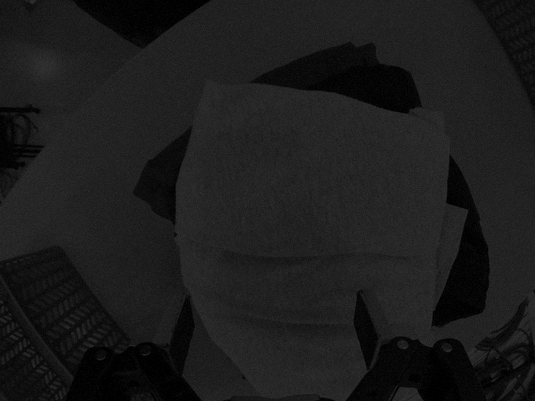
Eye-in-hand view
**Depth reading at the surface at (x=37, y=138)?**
~120.3 centimetres

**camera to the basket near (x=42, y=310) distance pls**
~24.8 centimetres

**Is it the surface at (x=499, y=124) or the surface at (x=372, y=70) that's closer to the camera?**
The surface at (x=372, y=70)

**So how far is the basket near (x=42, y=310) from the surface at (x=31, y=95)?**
~153.4 centimetres

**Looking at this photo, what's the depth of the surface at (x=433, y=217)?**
~16.0 centimetres

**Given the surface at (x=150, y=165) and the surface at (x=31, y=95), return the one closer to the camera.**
The surface at (x=150, y=165)

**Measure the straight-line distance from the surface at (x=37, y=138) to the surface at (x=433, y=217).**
~166.9 centimetres

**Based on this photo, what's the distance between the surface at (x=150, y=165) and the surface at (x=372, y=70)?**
~20.7 centimetres

